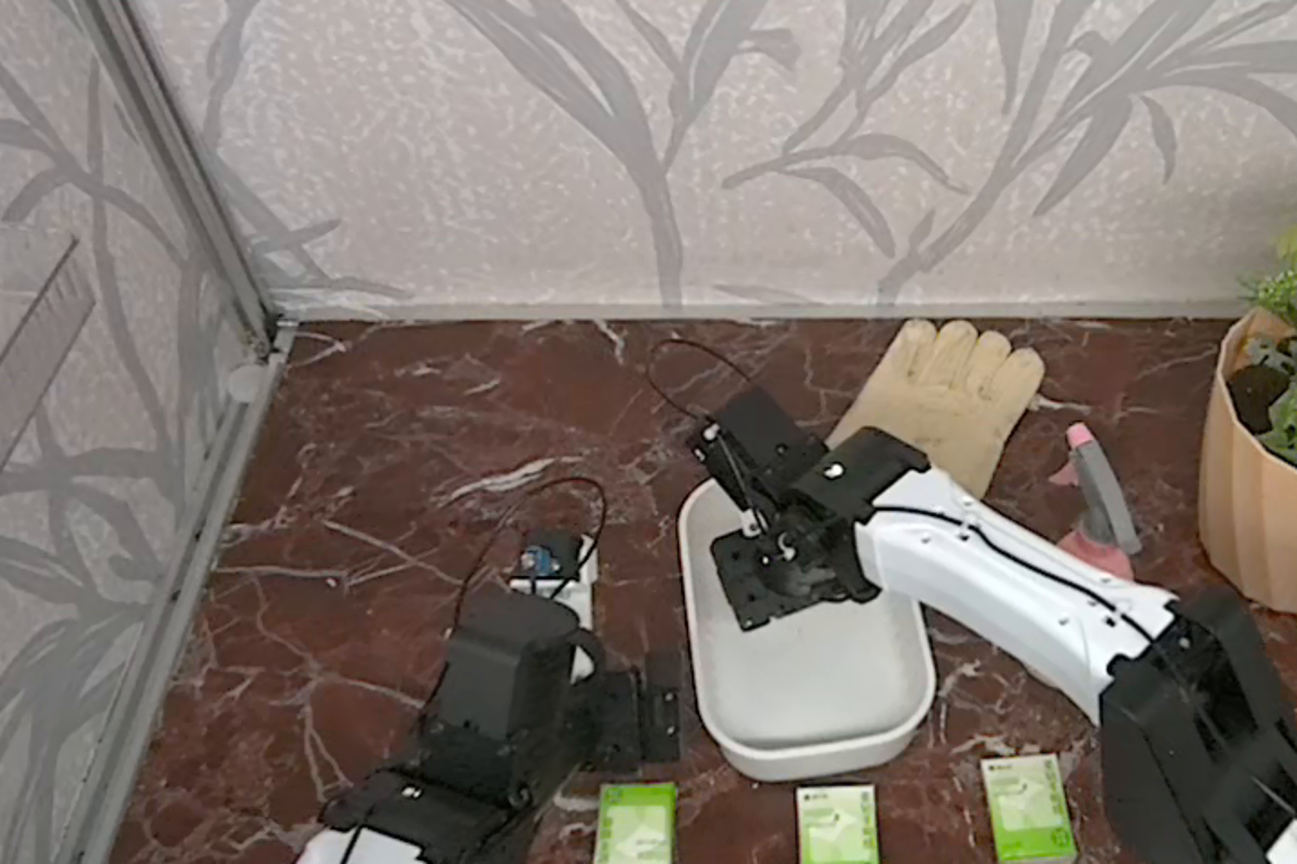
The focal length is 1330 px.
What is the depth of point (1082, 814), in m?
0.924
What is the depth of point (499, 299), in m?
1.262
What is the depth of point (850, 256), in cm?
122.6
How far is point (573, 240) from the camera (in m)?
1.209
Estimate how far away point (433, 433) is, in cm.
114.8
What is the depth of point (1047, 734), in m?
0.965
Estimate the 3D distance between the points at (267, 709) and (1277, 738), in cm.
71.3
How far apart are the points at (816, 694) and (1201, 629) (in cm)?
40.2
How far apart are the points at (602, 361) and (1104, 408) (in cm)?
44.8
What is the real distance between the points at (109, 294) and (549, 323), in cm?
35.8
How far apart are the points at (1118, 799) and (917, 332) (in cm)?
61.8
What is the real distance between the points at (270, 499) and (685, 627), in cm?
40.0
